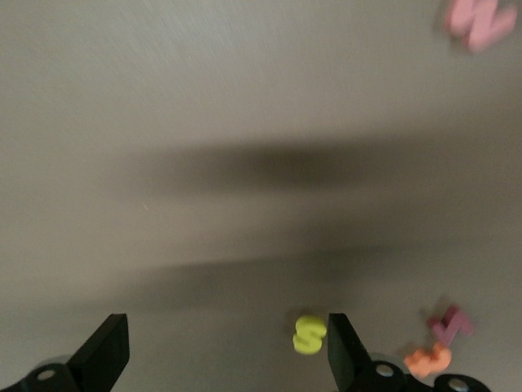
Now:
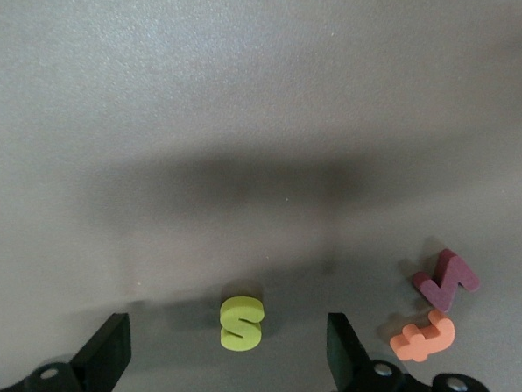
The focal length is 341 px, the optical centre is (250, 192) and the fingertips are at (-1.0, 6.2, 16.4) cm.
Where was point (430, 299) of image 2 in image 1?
[438, 336]
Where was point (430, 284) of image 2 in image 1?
[440, 326]
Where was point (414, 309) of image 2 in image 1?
[426, 340]
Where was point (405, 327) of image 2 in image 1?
[417, 351]
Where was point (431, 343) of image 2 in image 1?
[433, 364]
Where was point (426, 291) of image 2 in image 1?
[436, 330]
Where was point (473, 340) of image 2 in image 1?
[462, 366]
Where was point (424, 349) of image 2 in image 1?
[428, 367]
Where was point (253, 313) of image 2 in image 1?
[319, 331]
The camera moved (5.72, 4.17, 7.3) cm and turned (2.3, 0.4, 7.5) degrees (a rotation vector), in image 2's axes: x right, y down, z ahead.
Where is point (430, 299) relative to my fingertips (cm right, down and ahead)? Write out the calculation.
Match in image 1: (438, 336)
Lens distortion: small
Without the rotation = (438, 336) rotated by (-2.3, -0.4, -7.5) degrees = (456, 326)
Parallax in y = 326 - 299 = 27 px
Pixels from centre = 326 - 192 = 134 px
Depth = (focal length · move down - pixels from centre · move ahead) / parallax = (341 · 4.17 - 134 · 7.3) / 27 = (1421.97 - 978.2) / 27 = 443.77 / 27 = 16.4 cm
Right of the camera ≈ 8.8 cm
Down from the camera ≈ 5.2 cm
Offset = (right, down, depth) - fingertips = (8.8, 5.2, 16.4) - (-1.0, 6.2, 16.4) = (9.8, -1.0, 0.0) cm
If I closed now, would that point be between the fingertips? no
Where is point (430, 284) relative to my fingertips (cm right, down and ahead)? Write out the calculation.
Match in image 1: (440, 326)
Lens distortion: small
Without the rotation = (440, 326) rotated by (-2.3, -0.4, -7.5) degrees = (457, 315)
Parallax in y = 315 - 284 = 31 px
Pixels from centre = 315 - 192 = 123 px
Depth = (focal length · move down - pixels from centre · move ahead) / parallax = (341 · 4.17 - 123 · 7.3) / 31 = (1421.97 - 897.9) / 31 = 524.07 / 31 = 16.9 cm
Right of the camera = (x - centre x) · depth / focal length = (430 - 250) · 16.9 / 341 = 8.9 cm
Down from the camera = (y - centre y) · depth / focal length = (284 - 192) · 16.9 / 341 = 4.6 cm
Offset = (right, down, depth) - fingertips = (8.9, 4.6, 16.9) - (-1.0, 6.2, 16.4) = (9.9, -1.6, 0.5) cm
If I closed now, would that point be between the fingertips? no
